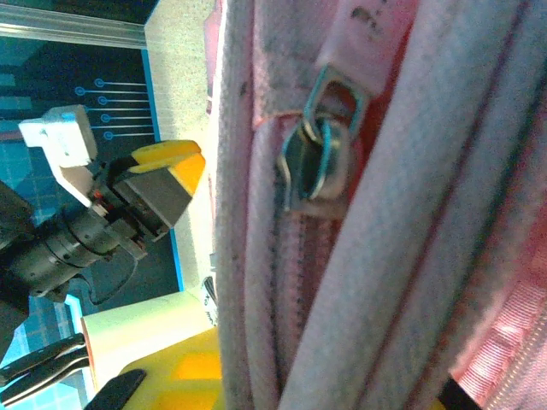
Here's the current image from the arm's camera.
1. How far away from the viewer does the point at (126, 171) sit?
Options: 4.1 inches | 6.8 inches | 2.5 inches | 11.3 inches
11.3 inches
2. How far from the point at (153, 274) is the point at (19, 165)?
Options: 2.9 inches | 6.2 inches | 28.1 inches | 13.2 inches
13.2 inches
3. quick q: the point at (153, 274) under 70 inches from the cam?
Options: Yes | No
Yes
4. Compare the depth of the point at (199, 126) and the point at (154, 200). Which is farther?
Options: the point at (154, 200) | the point at (199, 126)
the point at (199, 126)
